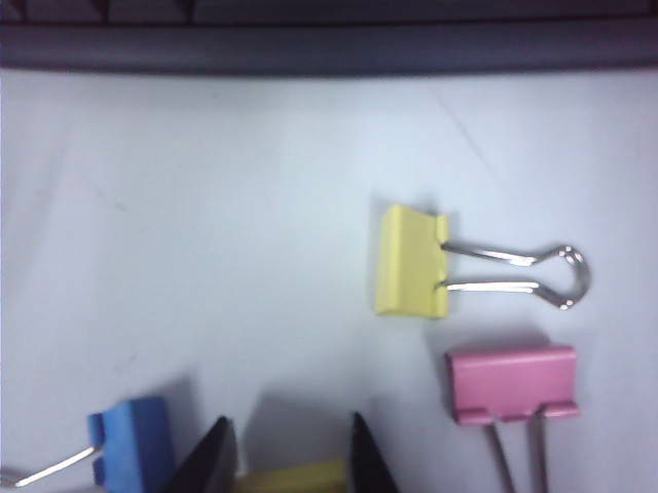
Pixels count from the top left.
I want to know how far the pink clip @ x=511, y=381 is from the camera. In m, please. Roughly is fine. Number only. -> 0.09
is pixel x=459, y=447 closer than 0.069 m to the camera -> No
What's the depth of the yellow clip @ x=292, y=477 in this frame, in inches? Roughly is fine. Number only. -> 4
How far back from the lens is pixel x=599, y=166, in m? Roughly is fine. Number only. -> 0.11
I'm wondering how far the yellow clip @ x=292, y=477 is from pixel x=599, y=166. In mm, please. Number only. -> 96
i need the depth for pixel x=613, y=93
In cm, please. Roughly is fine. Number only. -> 11
